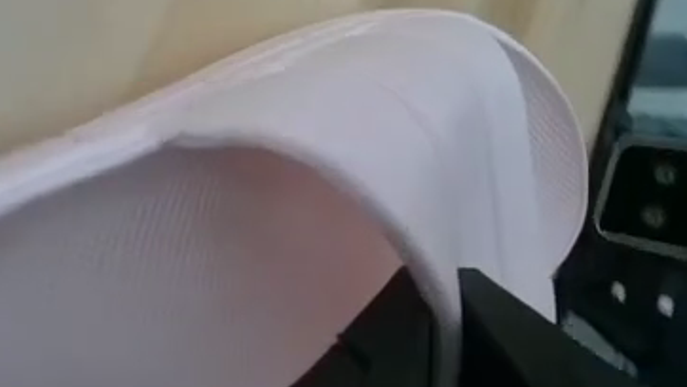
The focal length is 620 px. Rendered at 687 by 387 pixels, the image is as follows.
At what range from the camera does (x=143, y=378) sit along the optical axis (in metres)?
0.13

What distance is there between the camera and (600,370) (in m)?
0.07

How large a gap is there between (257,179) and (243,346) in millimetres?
39

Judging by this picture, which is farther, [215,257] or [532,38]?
[532,38]

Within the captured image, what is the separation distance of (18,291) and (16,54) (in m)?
0.04

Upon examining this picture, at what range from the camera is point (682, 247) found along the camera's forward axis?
22.0 centimetres

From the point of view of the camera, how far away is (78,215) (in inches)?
4.81

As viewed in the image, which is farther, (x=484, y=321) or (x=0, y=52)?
(x=0, y=52)

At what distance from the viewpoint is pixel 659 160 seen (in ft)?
0.76

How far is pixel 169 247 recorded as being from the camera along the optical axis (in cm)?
13.3

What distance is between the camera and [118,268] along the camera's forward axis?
0.13 m

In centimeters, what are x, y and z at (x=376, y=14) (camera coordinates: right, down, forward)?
(0.9, -4.7, 16.2)

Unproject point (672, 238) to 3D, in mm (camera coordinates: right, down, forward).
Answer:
(124, 17, 222)

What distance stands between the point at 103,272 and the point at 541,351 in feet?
0.30

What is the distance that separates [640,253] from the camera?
0.754 feet

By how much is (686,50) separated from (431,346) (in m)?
1.63

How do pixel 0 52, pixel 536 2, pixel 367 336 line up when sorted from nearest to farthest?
1. pixel 367 336
2. pixel 0 52
3. pixel 536 2

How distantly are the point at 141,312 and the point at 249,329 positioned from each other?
0.03 m

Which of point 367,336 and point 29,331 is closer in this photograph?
point 367,336

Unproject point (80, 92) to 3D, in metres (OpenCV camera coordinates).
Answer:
(-0.051, -0.020, 0.122)

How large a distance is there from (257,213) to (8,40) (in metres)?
0.06

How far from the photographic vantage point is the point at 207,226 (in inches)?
5.34

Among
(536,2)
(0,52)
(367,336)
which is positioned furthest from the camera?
(536,2)
